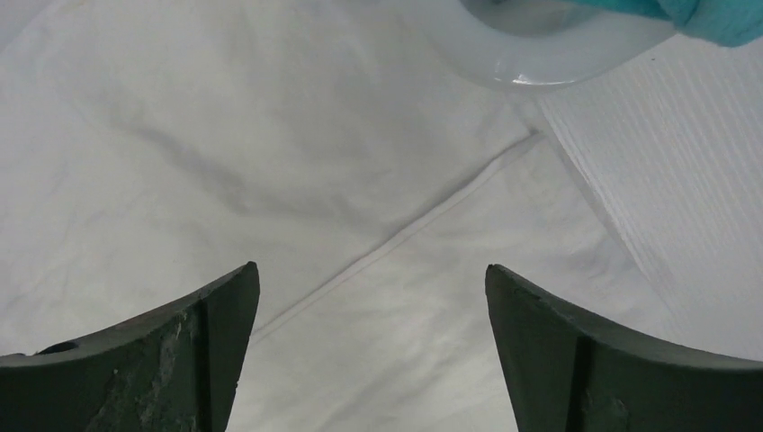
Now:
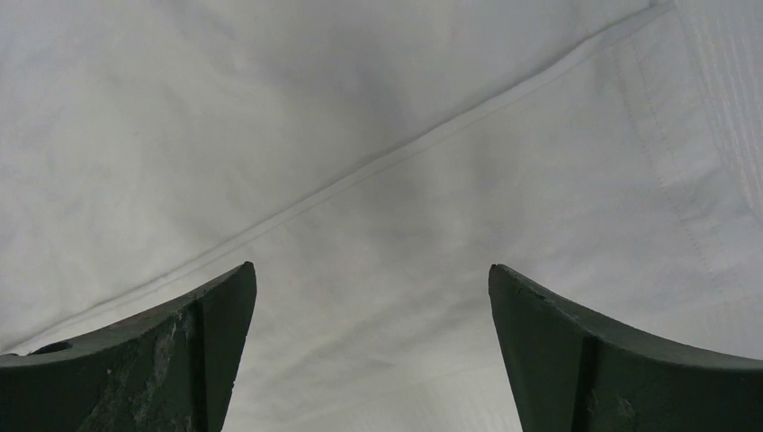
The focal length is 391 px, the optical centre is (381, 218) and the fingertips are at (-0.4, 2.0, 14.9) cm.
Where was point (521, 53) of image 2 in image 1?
[451, 173]
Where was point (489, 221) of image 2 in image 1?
[452, 294]
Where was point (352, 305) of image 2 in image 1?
[356, 373]
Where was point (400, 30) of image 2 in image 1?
[361, 166]
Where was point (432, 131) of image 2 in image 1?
[398, 233]
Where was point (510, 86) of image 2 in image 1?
[448, 196]
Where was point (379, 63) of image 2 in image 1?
[349, 190]
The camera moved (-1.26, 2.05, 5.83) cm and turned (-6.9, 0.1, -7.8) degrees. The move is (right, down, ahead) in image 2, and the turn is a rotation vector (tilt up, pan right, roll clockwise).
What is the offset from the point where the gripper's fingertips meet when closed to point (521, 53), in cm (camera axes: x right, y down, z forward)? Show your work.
Same point in image 1: (451, 173)
Lens distortion: small
Corrected for the turn = (451, 173) rotated by (6.9, -0.1, 7.8) degrees = (460, 135)
Disparity in y = 135 - 53 = 82 px
Pixels from centre = 135 - 218 = -83 px
Depth = (focal length * move down - pixels from centre * move ahead) / disparity = (391 * 2.05 - (-83) * 5.83) / 82 = (801.55 - (-483.89)) / 82 = 1285.44 / 82 = 15.7 cm
Right of the camera = (x - centre x) * depth / focal length = (521 - 381) * 15.7 / 391 = 5.6 cm
Down from the camera = (y - centre y) * depth / focal length = (53 - 218) * 15.7 / 391 = -6.6 cm
From the fingertips = (right, down, depth) - fingertips = (5.6, -6.6, 15.7) - (-0.4, 2.0, 14.9) = (6.0, -8.6, 0.8) cm
Between the fingers? no
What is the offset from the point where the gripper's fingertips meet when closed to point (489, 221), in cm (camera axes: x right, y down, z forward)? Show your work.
Same point in image 1: (452, 294)
Lens distortion: small
Corrected for the turn = (452, 294) rotated by (6.9, -0.1, 7.8) degrees = (442, 255)
Disparity in x = 442 - 489 = -47 px
Pixels from centre = 442 - 381 = 61 px
Depth = (focal length * move right - pixels from centre * move ahead) / disparity = (391 * (-1.26) - 61 * 5.83) / (-47) = (-492.66 - 355.63) / (-47) = -848.29 / (-47) = 18.0 cm
Right of the camera = (x - centre x) * depth / focal length = (489 - 381) * 18.0 / 391 = 5.0 cm
Down from the camera = (y - centre y) * depth / focal length = (221 - 218) * 18.0 / 391 = 0.1 cm
From the fingertips = (right, down, depth) - fingertips = (5.0, 0.1, 18.0) - (-0.4, 2.0, 14.9) = (5.4, -1.9, 3.1) cm
Between the fingers? no
